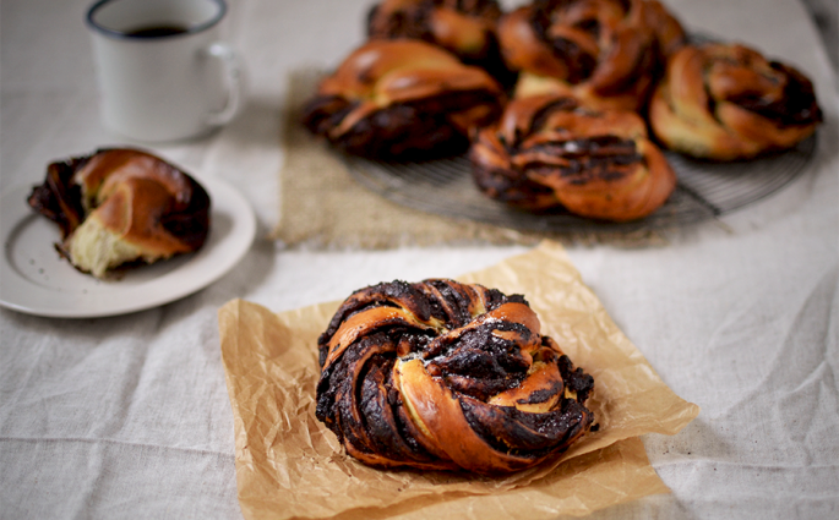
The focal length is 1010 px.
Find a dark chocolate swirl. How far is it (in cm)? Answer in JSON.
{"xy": [446, 379], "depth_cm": 46.1}
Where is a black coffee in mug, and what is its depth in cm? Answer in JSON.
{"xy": [157, 31], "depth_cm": 67.9}
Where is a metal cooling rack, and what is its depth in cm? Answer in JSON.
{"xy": [680, 206], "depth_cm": 63.1}
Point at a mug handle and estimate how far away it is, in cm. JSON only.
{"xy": [230, 82], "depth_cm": 70.1}
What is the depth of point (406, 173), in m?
0.671
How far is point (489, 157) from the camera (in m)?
0.612
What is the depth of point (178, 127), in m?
0.686
